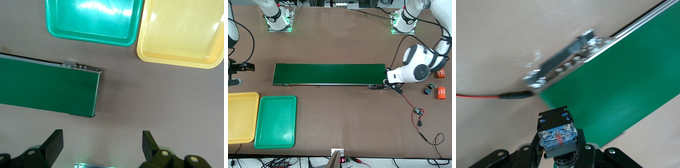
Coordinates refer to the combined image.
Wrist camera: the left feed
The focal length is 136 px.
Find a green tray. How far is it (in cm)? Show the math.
Position in the image: (92, 21)
Endpoints: (46, 23), (138, 23)
Apparent size = 138 - 46 = 92 px
Real size ≈ 25.3 cm
Depth = focal length · real size / apparent size = 136 · 25.3 / 92 = 37.4 cm
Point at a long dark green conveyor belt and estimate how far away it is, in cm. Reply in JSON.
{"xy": [45, 87], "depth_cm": 39.6}
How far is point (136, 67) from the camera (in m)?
0.44
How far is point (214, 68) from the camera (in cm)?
44.4
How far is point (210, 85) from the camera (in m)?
0.47
